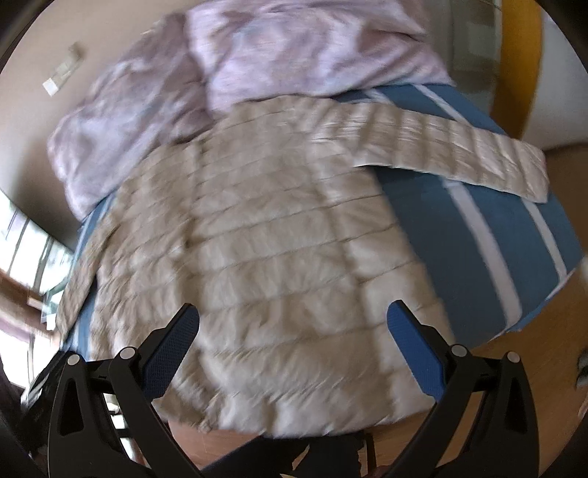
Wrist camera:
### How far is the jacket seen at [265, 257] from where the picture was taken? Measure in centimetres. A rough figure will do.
about 24 centimetres

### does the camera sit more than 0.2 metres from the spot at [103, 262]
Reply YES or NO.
YES

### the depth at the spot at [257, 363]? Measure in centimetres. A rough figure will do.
about 19 centimetres

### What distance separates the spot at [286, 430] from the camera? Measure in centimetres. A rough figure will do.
about 15 centimetres

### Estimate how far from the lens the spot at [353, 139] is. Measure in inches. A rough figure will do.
about 11 inches

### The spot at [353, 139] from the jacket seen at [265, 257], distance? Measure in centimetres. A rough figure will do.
about 20 centimetres

